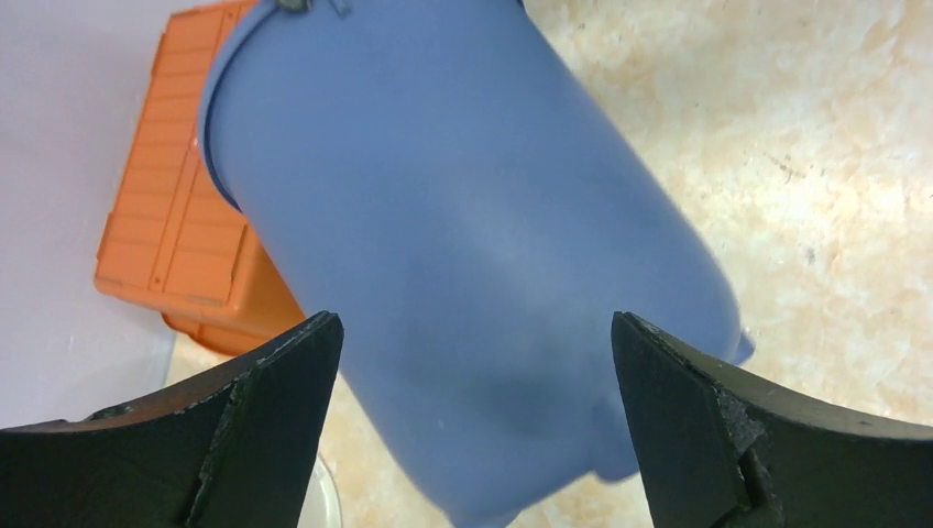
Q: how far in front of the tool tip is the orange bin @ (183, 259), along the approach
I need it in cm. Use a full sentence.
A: Ignoring sideways offset, the orange bin @ (183, 259) is ahead of the fingertips along the approach axis by 19.5 centimetres.
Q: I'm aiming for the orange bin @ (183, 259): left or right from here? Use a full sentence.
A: From the hand's current position, the orange bin @ (183, 259) is to the left.
